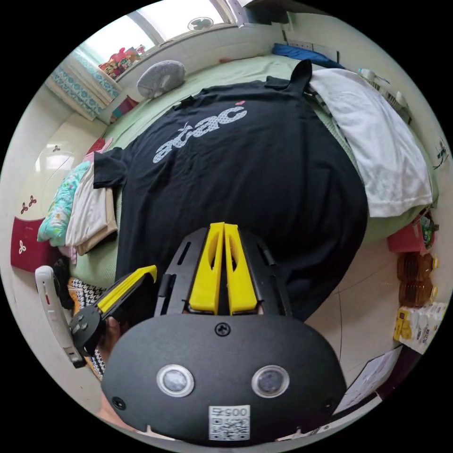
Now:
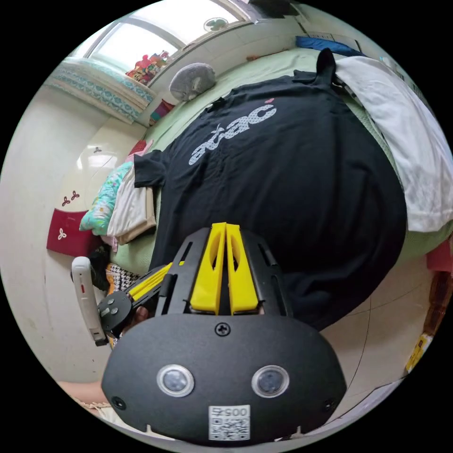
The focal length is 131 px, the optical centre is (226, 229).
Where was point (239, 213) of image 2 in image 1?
[213, 210]
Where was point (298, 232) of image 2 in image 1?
[272, 225]
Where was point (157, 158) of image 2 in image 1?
[118, 156]
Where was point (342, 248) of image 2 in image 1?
[313, 236]
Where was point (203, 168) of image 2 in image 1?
[170, 166]
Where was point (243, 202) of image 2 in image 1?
[215, 199]
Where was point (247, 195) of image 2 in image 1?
[219, 192]
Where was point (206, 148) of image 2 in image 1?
[172, 146]
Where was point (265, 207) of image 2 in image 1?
[238, 203]
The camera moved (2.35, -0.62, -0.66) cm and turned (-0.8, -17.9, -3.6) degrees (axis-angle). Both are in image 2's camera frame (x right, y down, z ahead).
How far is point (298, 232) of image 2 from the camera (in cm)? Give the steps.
In image 1: (272, 225)
Lens distortion: too large to triangulate
Depth by eye ≈ 15.8 cm
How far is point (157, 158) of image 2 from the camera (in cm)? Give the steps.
In image 1: (118, 156)
Lens distortion: too large to triangulate
Depth by eye ≈ 46.6 cm
